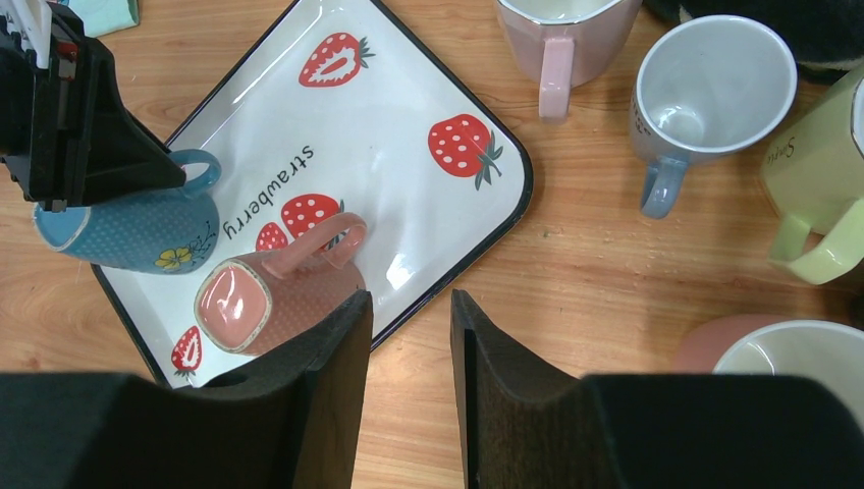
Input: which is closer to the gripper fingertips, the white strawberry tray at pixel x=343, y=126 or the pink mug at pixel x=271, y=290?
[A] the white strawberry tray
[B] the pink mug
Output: B
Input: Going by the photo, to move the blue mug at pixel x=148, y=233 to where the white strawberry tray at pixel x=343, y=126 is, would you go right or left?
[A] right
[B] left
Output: A
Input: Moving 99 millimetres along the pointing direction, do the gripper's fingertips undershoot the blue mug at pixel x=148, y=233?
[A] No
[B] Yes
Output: B
